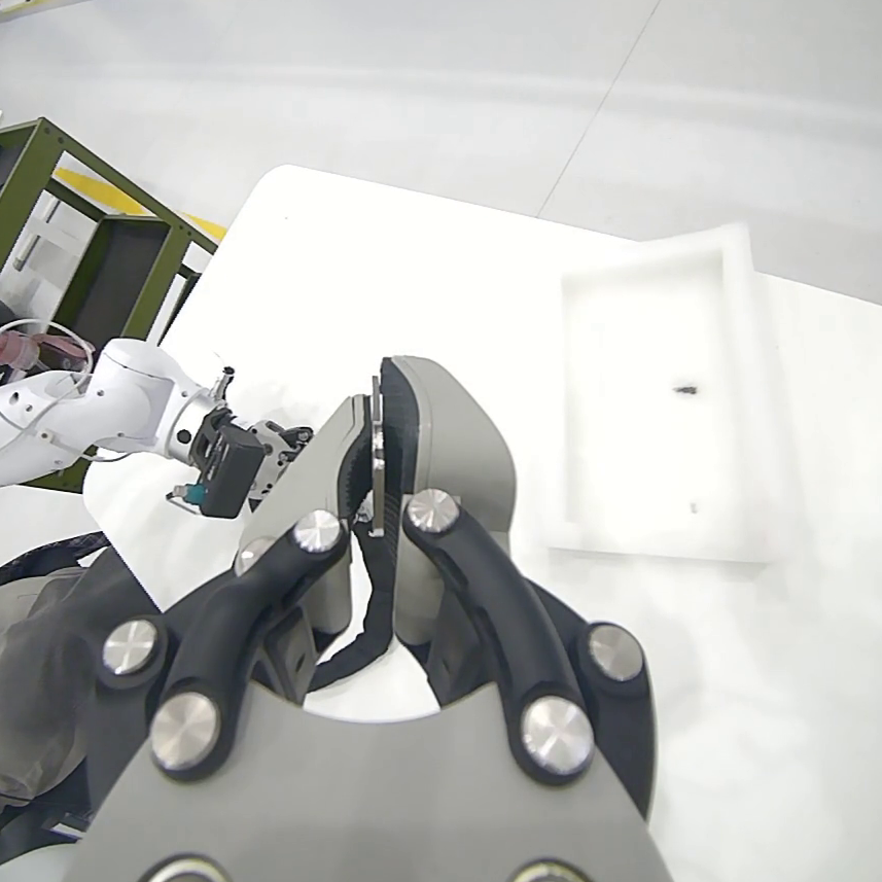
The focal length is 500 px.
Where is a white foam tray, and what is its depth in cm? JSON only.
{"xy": [657, 468], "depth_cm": 38.0}
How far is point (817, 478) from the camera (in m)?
0.334
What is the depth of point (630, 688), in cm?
6.6
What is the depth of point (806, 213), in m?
0.919
